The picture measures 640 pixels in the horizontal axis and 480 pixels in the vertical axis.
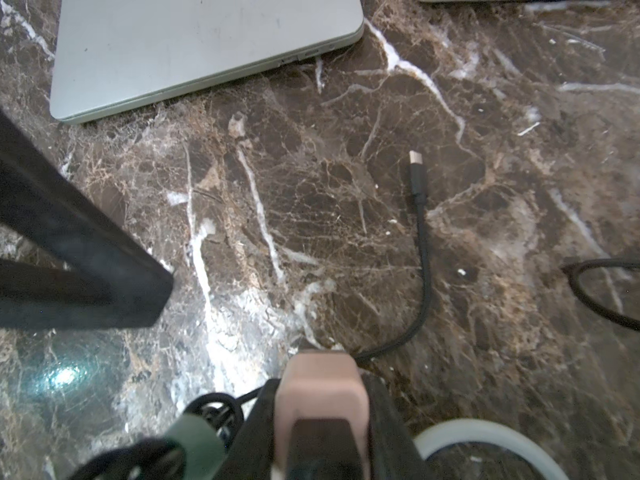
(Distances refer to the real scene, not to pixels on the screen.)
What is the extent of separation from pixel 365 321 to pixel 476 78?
140mm

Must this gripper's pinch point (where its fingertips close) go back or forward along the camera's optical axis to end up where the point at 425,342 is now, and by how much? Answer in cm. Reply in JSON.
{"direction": "forward", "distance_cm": 3.1}

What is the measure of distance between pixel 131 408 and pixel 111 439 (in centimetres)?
1.7

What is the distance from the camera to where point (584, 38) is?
145 millimetres

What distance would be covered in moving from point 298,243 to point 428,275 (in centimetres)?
6.8

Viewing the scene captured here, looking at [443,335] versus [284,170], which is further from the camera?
[284,170]

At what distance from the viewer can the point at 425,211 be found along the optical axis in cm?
13.9

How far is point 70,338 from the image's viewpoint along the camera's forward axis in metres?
0.158

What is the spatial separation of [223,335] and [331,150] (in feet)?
0.367

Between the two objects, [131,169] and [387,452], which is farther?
[131,169]

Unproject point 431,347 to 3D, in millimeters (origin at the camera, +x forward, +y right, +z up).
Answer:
(125, 52, -47)

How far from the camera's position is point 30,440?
149 mm

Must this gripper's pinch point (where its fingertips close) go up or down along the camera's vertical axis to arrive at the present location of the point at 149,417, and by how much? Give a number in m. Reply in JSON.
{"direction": "down", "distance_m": 0.036}

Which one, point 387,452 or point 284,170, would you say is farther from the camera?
point 284,170

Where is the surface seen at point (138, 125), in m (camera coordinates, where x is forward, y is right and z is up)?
(0.182, -0.122, 0.072)

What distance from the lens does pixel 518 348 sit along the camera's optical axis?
120 mm

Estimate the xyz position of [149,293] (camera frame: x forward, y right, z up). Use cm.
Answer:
(7.1, -4.5, -1.3)

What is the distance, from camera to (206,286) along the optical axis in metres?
0.150

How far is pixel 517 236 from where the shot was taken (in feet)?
0.425

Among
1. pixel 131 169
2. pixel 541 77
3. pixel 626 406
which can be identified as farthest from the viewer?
pixel 131 169

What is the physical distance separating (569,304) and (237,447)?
145mm

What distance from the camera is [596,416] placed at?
0.110 meters

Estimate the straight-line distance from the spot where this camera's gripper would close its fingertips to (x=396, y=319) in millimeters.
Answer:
52

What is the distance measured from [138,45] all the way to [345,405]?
9.16 inches

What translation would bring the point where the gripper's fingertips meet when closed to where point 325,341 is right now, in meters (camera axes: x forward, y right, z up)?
(0.038, 0.001, 0.003)

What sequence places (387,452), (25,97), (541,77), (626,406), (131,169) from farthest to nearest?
(25,97) → (131,169) → (541,77) → (626,406) → (387,452)

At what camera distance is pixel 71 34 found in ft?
0.630
